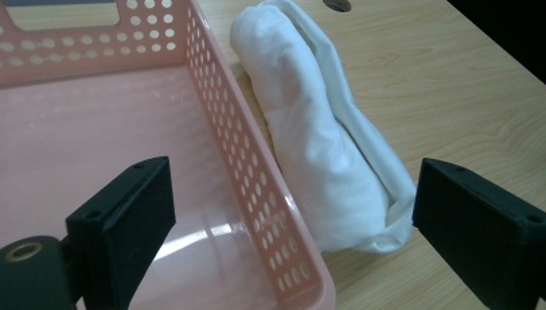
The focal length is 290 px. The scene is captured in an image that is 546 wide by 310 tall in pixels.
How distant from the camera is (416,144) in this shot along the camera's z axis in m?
0.333

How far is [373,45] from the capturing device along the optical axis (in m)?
0.425

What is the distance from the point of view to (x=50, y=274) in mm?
53

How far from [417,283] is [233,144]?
0.634 ft

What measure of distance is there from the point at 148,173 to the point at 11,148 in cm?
23.5

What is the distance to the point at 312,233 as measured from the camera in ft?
0.668

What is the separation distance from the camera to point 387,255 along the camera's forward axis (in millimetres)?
255

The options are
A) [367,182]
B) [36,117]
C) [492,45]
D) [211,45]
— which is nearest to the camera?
[367,182]

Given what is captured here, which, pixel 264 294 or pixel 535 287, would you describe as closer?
pixel 535 287

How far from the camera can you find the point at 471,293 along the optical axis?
0.251m

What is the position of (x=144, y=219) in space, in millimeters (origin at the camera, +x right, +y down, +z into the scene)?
(-34, 17, 77)

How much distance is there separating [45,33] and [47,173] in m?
0.122

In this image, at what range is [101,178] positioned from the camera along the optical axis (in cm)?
23.7

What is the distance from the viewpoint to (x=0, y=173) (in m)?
0.223

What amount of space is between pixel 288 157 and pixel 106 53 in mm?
208

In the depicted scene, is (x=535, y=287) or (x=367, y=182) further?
(x=367, y=182)

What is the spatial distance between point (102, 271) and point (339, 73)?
219mm

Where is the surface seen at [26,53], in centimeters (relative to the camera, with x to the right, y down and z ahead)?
(-21.8, -9.0, 25.2)

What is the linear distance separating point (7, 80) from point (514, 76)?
2.144 ft

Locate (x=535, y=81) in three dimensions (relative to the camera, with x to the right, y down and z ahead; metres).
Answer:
(0.415, -0.116, 0.462)

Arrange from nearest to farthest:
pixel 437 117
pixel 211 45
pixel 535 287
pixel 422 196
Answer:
pixel 535 287 < pixel 422 196 < pixel 211 45 < pixel 437 117

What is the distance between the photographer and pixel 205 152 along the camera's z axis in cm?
26.9

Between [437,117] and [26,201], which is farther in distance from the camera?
[437,117]
